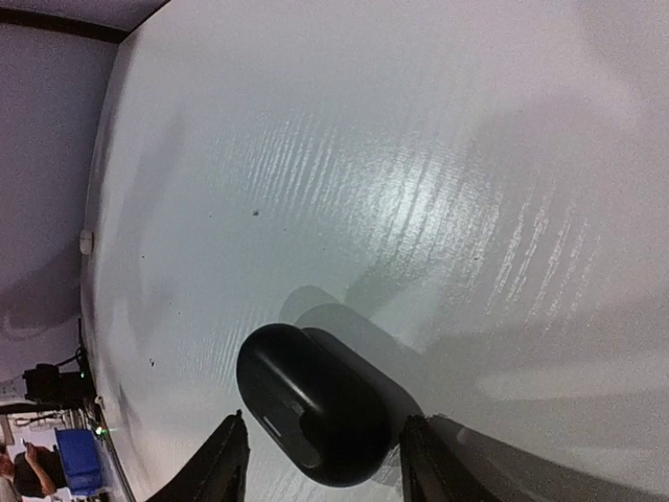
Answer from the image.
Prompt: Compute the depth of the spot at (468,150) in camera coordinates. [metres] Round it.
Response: Estimated at 0.08 metres.

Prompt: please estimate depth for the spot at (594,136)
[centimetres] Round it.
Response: About 6 centimetres.

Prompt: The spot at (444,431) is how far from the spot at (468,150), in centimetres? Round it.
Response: Looks like 8 centimetres.

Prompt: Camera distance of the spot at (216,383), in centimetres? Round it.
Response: 18 centimetres from the camera.

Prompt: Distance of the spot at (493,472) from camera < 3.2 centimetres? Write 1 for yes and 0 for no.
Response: 0

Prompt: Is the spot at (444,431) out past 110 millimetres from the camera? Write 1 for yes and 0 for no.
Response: 0

